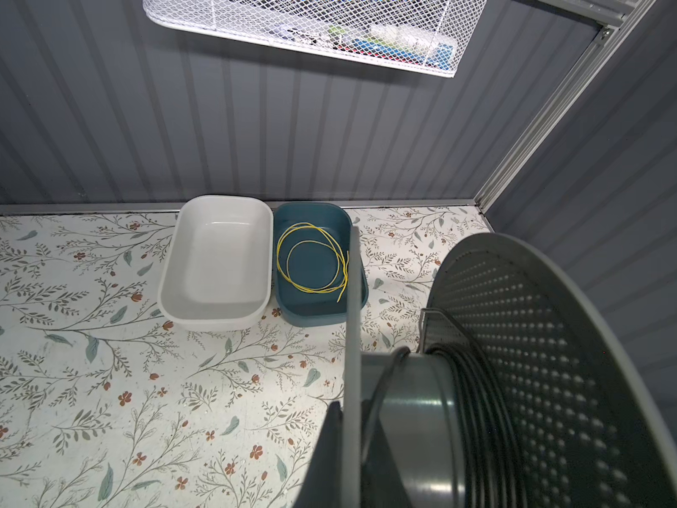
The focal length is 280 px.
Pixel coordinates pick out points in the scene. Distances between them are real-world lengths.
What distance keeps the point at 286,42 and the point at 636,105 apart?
0.650 meters

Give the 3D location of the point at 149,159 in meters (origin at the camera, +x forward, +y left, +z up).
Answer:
(0.556, 0.355, 0.166)

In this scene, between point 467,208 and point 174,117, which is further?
point 467,208

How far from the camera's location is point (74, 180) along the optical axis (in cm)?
55.7

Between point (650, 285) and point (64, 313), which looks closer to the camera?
point (64, 313)

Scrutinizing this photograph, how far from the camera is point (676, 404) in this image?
483mm

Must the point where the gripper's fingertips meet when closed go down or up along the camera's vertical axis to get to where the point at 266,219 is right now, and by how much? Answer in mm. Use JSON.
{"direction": "up", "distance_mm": 114}

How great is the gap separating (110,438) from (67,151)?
0.443m

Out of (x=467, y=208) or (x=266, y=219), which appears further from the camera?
(x=467, y=208)

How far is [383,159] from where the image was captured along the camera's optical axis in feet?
2.229

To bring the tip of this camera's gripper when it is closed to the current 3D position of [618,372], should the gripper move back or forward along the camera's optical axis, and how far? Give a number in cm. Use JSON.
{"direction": "back", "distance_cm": 3.1}

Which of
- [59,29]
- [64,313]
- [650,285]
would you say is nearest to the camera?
[59,29]

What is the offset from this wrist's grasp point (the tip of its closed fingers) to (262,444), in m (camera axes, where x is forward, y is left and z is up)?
(0.320, 0.110, -0.204)

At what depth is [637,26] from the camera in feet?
1.660

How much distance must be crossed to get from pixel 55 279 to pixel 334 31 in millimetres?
557

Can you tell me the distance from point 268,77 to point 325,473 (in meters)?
0.543

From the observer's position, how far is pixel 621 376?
0.204 ft

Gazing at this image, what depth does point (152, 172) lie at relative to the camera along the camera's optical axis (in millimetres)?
576

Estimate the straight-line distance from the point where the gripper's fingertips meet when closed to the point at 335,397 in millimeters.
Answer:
408

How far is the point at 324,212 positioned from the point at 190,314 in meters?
0.312

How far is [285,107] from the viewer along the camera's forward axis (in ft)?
1.741

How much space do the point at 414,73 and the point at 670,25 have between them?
43.7 centimetres

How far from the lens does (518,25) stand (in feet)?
1.642

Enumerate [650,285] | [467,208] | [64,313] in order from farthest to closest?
[467,208] → [650,285] → [64,313]

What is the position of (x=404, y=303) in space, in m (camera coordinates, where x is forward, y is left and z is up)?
(0.593, -0.141, -0.098)

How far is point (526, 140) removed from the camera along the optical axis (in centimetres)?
71.0

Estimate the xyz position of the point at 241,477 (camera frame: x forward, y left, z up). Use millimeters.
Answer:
(389, 129, -281)
